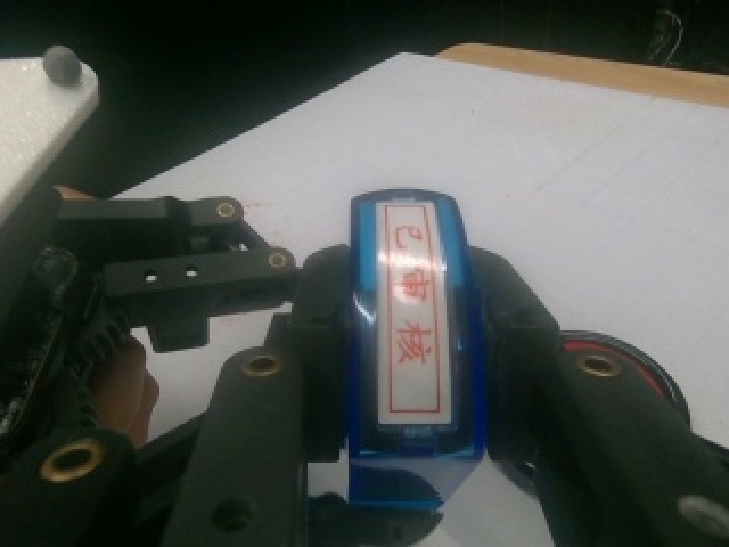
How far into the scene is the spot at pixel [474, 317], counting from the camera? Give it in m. Its depth is about 0.084 m.
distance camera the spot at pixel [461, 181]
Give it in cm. That's 33.5 cm.
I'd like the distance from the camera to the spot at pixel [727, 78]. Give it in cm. Somewhere near 41.6 cm.
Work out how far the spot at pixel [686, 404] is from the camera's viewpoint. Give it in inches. It's 7.0 in away.
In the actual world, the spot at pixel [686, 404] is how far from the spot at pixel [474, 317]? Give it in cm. I get 13.9 cm.
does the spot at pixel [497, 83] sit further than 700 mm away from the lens no
